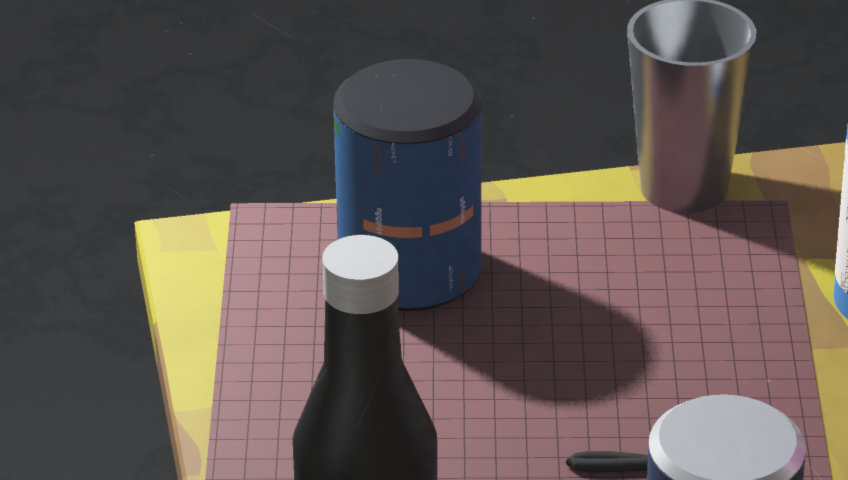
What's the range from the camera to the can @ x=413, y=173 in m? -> 1.55 m
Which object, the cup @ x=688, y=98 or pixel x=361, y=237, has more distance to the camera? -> the cup @ x=688, y=98
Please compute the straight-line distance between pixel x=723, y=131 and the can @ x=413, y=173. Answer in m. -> 0.19 m
